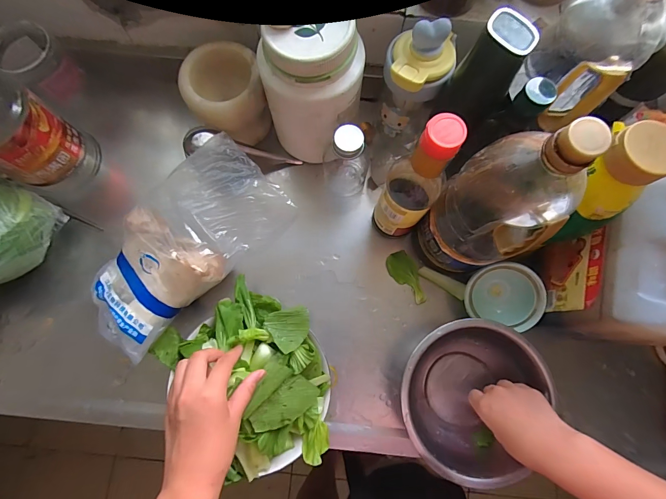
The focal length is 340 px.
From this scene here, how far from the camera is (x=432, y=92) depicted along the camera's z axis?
0.418 metres

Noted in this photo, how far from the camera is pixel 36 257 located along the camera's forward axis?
0.462 metres

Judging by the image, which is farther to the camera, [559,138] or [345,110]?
[345,110]

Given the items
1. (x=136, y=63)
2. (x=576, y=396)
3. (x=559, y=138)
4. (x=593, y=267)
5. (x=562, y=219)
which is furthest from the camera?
(x=136, y=63)

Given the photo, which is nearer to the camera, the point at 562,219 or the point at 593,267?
the point at 562,219

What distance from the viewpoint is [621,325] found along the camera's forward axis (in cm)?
32.8

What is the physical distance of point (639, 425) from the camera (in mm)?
458

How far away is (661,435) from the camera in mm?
453

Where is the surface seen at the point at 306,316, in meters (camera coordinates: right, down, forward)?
(-0.033, 0.085, 0.428)

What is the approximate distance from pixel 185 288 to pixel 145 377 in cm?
17.7

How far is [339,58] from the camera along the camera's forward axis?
358 millimetres

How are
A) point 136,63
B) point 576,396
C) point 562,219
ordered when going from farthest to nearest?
1. point 136,63
2. point 576,396
3. point 562,219

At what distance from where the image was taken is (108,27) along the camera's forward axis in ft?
1.646

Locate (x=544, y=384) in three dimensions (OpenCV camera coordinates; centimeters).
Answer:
(25.7, 16.4, 41.0)

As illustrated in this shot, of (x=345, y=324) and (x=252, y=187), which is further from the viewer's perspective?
(x=345, y=324)

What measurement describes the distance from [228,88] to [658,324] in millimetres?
584

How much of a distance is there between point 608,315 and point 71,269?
674mm

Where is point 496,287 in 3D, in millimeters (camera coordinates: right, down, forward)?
(231, 54, 477)

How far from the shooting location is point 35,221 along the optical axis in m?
0.451

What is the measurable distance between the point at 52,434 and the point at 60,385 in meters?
1.034

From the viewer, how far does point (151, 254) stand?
0.402 metres

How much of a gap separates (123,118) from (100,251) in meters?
0.284

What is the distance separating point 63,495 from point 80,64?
1.420 metres
